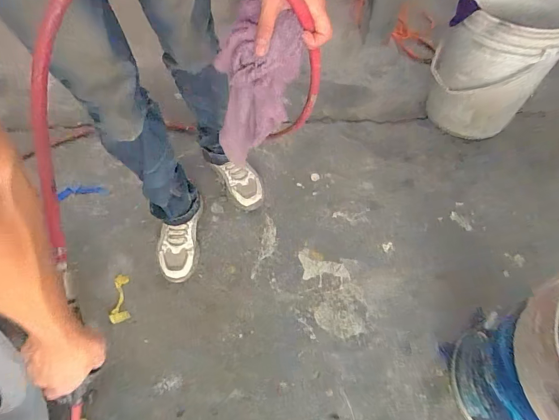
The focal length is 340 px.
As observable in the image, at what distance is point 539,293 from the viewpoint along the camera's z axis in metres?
0.528

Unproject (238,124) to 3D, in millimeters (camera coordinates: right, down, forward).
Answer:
(-65, -133, 525)

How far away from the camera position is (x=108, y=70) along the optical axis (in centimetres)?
51.4

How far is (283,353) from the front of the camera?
0.787 meters

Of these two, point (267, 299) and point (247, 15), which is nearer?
point (247, 15)

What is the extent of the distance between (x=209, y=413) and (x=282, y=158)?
27.84 inches

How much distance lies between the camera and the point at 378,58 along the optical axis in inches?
52.57

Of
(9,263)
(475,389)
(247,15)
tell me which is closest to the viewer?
(9,263)

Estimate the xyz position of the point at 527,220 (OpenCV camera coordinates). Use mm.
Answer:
(749, 32, 1047)

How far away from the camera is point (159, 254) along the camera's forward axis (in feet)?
2.796

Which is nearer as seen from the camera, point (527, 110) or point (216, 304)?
point (216, 304)

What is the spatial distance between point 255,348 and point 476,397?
17.86 inches

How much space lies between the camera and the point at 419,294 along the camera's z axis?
33.65 inches

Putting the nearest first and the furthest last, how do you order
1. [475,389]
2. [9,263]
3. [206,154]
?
[9,263] → [475,389] → [206,154]

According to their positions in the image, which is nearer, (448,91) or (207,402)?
(207,402)

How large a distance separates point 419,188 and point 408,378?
1.834 ft

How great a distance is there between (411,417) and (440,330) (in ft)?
0.643

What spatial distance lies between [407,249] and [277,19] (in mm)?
725

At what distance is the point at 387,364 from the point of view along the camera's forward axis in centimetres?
78.4

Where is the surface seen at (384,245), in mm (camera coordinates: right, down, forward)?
(284, 97, 931)

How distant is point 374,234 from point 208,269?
0.461 m

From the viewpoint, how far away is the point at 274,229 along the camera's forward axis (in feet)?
3.101

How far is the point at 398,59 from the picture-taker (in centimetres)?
131.7
